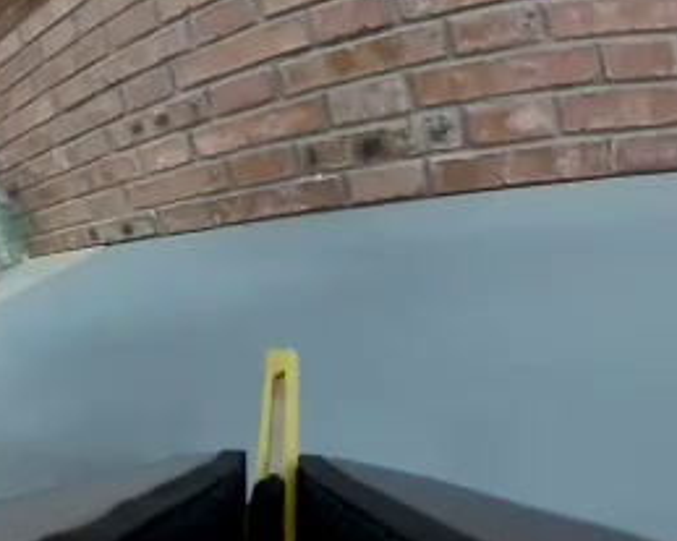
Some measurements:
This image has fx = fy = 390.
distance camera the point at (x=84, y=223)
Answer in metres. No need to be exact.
Close to 0.74 m.
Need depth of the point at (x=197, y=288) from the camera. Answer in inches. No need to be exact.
Looks like 16 in.
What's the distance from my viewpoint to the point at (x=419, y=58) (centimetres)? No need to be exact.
That's 48 cm.
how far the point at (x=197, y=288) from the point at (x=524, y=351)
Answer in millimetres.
Roughly 316 mm in a straight line.
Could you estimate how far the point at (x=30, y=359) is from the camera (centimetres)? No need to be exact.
Roughly 31 cm.
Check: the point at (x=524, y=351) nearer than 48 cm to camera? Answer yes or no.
yes
